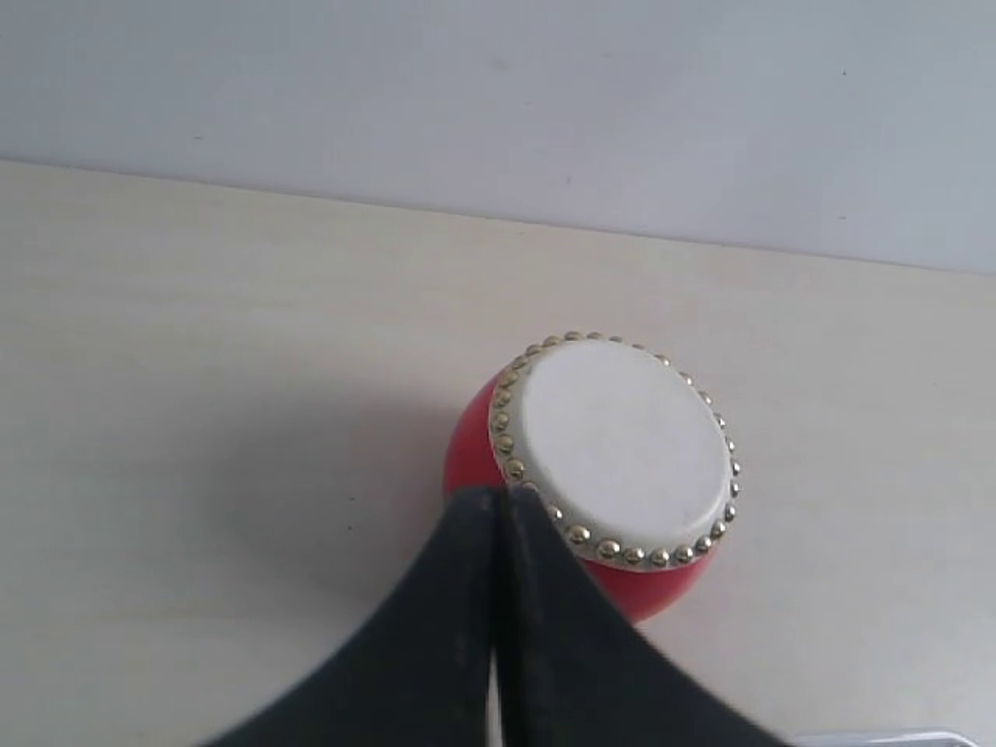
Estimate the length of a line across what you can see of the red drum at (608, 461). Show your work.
Actual size ≈ 12.6 cm
Endpoints: (490, 381), (721, 537)
Size in pixels = √((721 − 490)² + (537 − 381)²) = 279 px
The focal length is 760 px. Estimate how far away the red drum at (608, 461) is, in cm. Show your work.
Distance from the camera = focal length × actual size / size in pixels = 760 × 12.6 / 279 = 34.3 cm
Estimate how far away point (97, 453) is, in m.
0.39
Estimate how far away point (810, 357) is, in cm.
60.1
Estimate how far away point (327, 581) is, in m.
0.38
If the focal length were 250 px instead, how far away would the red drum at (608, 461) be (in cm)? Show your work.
Distance from the camera = focal length × actual size / size in pixels = 250 × 12.6 / 279 = 11.3 cm
